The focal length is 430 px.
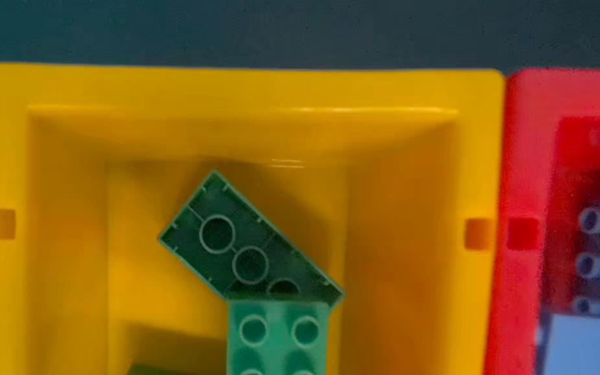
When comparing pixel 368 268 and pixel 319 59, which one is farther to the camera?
pixel 319 59

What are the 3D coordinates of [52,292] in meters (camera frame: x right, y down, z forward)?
(-0.069, 0.027, 0.107)

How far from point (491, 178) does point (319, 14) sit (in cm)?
10.5

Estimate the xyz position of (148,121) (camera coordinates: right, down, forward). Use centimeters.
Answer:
(-4.0, -1.6, 11.2)

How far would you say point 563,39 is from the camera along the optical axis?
211mm

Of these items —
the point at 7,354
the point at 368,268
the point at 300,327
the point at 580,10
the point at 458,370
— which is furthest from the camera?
the point at 580,10

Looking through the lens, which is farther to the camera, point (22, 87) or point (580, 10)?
point (580, 10)

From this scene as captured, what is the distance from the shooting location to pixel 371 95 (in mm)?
115

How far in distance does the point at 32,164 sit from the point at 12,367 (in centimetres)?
4.8

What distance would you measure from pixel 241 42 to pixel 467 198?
11.0 centimetres

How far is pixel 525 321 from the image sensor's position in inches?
4.57

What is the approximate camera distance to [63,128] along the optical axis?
4.48 inches

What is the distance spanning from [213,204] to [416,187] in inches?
2.65

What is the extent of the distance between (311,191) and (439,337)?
0.269ft

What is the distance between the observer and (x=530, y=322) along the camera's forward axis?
0.381 ft

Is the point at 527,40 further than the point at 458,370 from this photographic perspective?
Yes

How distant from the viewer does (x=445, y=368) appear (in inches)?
4.44

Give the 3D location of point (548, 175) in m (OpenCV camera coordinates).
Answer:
(0.057, -0.001, 0.121)

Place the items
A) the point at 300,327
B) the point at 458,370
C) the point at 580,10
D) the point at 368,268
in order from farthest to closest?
the point at 580,10 → the point at 368,268 → the point at 300,327 → the point at 458,370

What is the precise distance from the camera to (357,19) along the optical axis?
19.5 centimetres

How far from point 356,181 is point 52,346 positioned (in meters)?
0.123

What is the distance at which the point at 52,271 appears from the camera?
0.358ft

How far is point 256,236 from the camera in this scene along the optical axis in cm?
15.7
